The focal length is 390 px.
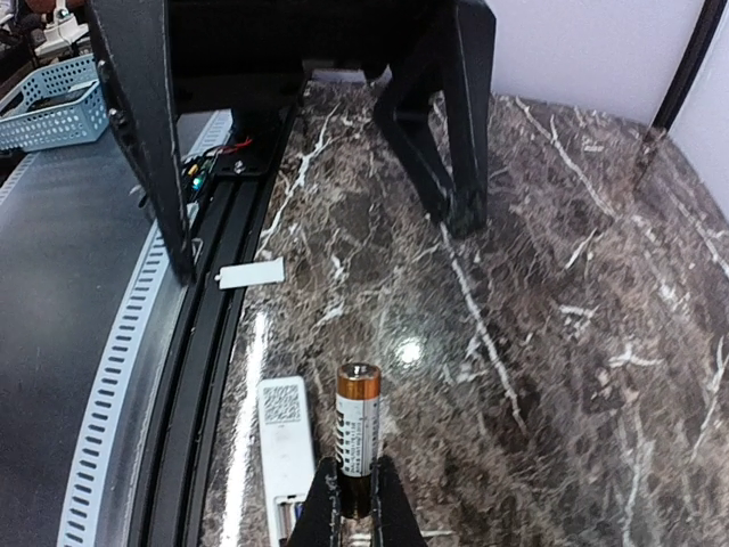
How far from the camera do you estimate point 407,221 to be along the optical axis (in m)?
0.401

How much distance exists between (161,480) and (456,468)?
0.737 ft

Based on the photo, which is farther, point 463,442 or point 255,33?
point 463,442

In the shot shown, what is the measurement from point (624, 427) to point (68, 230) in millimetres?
630

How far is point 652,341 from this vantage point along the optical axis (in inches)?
12.40

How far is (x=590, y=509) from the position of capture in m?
0.230

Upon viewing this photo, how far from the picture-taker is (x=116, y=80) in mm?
65

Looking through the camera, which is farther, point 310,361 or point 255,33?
point 310,361

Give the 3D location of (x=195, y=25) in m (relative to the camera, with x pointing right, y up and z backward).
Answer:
(-0.050, 0.078, -0.099)

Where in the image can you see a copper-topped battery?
[357, 429]

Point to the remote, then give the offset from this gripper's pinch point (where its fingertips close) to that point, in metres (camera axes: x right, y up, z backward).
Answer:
(285,445), offset (-0.048, -0.066, -0.156)

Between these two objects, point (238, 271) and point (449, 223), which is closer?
point (449, 223)

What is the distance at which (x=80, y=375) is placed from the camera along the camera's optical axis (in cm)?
28.7

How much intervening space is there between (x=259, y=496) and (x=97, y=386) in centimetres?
17.3

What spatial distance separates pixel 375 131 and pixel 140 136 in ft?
1.529

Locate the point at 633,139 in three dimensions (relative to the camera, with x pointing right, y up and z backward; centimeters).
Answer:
(49.1, 23.6, -53.5)

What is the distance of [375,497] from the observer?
0.074 m

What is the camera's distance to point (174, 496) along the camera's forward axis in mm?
239

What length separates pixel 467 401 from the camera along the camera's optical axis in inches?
11.41
